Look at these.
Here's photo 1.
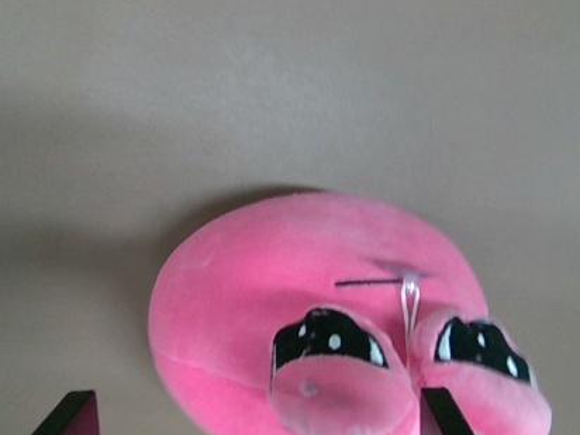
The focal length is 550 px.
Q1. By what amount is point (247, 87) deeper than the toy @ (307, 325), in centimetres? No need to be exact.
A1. 12 cm

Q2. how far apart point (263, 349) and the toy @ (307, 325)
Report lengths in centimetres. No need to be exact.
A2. 3 cm

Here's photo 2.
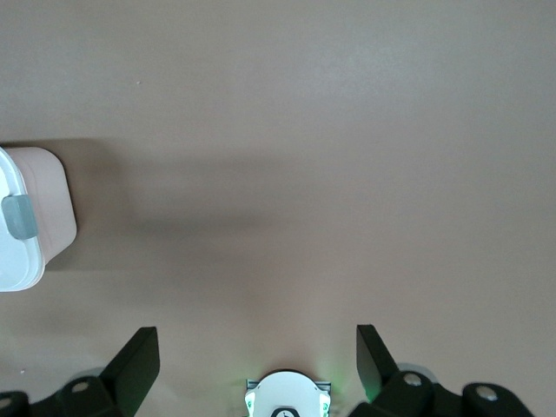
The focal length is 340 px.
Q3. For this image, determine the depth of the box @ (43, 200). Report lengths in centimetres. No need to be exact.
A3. 53 cm

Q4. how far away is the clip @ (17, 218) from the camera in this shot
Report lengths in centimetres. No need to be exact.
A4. 48 cm

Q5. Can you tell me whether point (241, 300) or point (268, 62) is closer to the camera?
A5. point (268, 62)

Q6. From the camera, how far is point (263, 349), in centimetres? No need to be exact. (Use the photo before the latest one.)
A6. 23 cm

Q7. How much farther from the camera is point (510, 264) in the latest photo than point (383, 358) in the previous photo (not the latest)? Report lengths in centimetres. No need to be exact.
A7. 44 cm

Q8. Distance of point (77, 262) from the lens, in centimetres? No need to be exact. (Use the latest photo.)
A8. 68 cm

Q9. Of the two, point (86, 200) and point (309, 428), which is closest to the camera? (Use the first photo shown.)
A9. point (309, 428)

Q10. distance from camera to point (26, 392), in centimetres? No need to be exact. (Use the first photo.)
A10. 33 cm

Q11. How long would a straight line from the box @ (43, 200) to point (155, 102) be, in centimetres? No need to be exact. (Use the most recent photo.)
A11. 24 cm

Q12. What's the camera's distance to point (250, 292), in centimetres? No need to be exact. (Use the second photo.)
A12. 67 cm

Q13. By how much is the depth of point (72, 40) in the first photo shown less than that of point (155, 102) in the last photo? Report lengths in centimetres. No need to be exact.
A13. 27 cm

